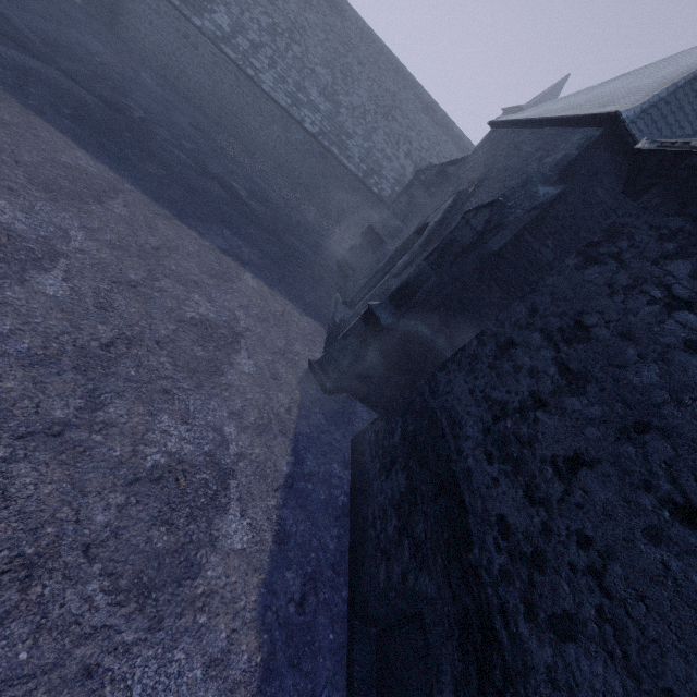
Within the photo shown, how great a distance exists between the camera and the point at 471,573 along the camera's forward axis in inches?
153

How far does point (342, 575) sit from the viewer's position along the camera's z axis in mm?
5434

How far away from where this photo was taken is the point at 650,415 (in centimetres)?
334

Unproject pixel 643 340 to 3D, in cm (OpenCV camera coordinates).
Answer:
(324, -9, 384)

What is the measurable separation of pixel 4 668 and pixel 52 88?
42.3 ft

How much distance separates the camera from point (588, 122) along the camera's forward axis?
21.9 feet

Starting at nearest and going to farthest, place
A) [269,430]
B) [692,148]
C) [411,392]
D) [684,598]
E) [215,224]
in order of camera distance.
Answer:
[684,598], [692,148], [269,430], [411,392], [215,224]

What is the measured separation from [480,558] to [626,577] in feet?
4.65

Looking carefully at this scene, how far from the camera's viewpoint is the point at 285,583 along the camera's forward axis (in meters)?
4.77

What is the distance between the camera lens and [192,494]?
4.73m

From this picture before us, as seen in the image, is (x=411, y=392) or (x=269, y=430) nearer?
(x=269, y=430)

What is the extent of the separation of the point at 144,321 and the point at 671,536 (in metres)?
7.33

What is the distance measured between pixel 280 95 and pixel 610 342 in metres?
20.5

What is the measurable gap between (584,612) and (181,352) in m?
6.39

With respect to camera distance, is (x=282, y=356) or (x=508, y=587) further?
(x=282, y=356)

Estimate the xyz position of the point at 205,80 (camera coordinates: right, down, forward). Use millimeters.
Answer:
(-7410, -13890, 18031)

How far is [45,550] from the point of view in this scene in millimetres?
3424

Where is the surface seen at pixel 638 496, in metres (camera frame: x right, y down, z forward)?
(2.54, 1.29, 3.05)

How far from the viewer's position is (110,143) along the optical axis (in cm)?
962

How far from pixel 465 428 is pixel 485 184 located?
7.12 m

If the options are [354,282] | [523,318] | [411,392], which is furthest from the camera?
[354,282]

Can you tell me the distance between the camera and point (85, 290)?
5.80m

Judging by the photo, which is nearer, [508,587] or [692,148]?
[508,587]
